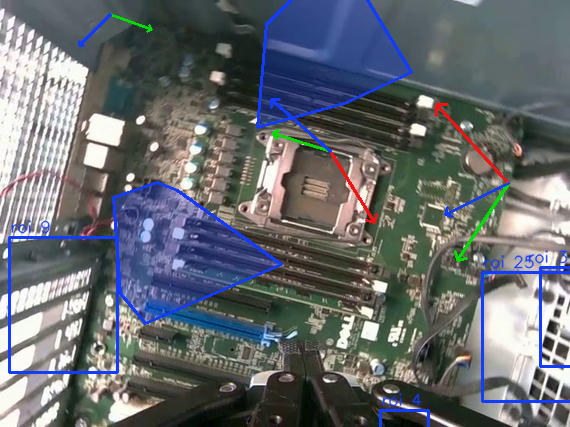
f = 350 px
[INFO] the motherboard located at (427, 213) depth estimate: 26.9 cm
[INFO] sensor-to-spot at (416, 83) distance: 25.8 cm
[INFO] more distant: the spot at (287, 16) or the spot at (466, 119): the spot at (466, 119)
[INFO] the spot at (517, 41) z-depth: 18.0 cm
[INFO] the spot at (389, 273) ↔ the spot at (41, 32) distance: 25.3 cm
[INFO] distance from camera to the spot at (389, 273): 24.9 cm
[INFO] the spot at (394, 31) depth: 20.2 cm
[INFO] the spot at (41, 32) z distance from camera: 18.1 cm
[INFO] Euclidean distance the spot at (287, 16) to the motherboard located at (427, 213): 17.2 cm
